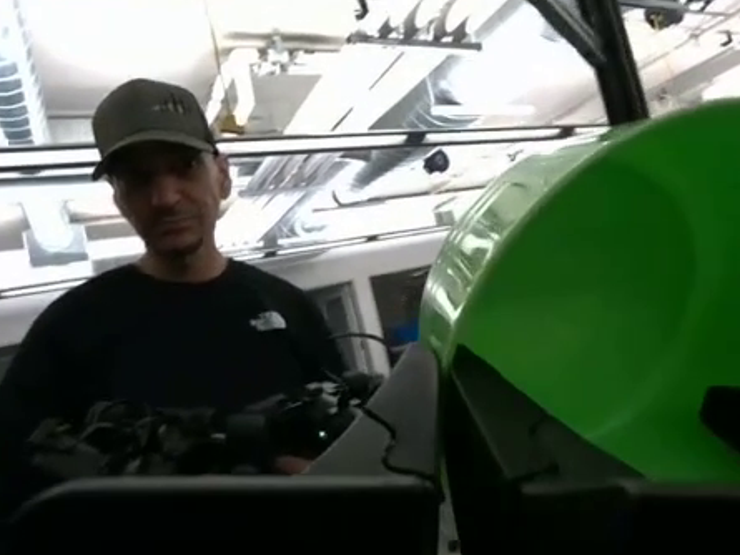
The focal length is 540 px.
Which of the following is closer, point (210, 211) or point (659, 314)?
point (659, 314)

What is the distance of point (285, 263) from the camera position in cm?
524.0

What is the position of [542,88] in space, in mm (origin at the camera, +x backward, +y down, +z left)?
(-3704, -1313, -1207)

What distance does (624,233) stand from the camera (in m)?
0.143

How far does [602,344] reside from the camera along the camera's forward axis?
15.5cm

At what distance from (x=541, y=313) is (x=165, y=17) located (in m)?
3.186

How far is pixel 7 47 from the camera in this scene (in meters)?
2.428

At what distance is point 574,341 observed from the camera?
0.501 ft

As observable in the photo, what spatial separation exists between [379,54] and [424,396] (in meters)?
3.347

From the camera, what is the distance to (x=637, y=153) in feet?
0.428

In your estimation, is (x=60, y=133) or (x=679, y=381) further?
(x=60, y=133)

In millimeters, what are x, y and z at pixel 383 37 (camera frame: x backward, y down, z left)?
(-2922, -1303, -76)

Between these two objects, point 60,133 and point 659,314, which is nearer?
point 659,314

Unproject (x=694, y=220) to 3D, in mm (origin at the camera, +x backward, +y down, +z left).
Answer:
(-142, -16, -88)

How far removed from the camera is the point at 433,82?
3.401 meters

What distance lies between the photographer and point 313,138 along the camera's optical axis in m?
3.191

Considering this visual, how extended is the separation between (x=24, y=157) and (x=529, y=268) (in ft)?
9.489

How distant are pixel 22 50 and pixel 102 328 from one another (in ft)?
7.708

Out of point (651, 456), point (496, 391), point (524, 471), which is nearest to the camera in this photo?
point (524, 471)

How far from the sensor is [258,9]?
9.560ft

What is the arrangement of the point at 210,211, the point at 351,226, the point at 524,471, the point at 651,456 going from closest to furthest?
the point at 524,471, the point at 651,456, the point at 210,211, the point at 351,226

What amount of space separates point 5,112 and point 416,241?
3201mm
